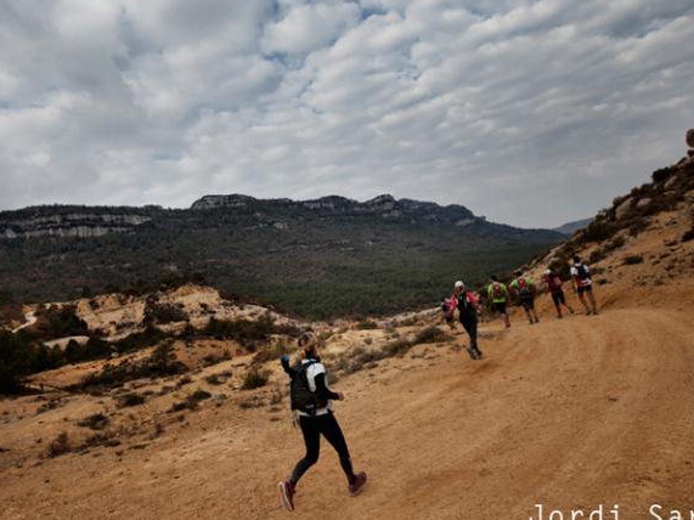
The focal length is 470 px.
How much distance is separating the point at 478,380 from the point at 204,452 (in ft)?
20.5

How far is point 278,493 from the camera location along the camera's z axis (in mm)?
6752

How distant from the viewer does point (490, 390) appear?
34.7ft

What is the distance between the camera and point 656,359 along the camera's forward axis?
11168mm

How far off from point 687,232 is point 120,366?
32620 millimetres

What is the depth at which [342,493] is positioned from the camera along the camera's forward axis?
6.48 metres

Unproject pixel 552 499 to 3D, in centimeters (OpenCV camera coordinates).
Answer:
(213, 261, 573)

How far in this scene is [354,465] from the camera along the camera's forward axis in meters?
7.42

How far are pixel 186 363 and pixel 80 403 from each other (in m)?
14.1

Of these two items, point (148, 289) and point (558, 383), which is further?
point (148, 289)

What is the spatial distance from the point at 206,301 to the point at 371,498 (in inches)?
1927

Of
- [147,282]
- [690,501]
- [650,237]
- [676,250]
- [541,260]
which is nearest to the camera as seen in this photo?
[690,501]

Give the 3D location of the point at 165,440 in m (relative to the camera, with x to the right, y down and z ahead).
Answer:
(-4.37, 4.32, 10.70)

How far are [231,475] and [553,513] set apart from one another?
4716 mm

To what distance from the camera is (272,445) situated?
9150 mm

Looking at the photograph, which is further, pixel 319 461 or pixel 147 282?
pixel 147 282

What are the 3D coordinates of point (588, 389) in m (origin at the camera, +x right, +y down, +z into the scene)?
(4.22, 2.35, 9.70)

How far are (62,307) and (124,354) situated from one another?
23176 mm

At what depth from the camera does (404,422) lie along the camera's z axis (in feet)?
30.5

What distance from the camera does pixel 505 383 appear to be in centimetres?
1096

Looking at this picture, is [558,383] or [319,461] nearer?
[319,461]

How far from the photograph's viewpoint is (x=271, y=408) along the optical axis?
12.3 metres

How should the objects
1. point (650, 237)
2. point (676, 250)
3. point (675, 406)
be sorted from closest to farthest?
point (675, 406), point (676, 250), point (650, 237)
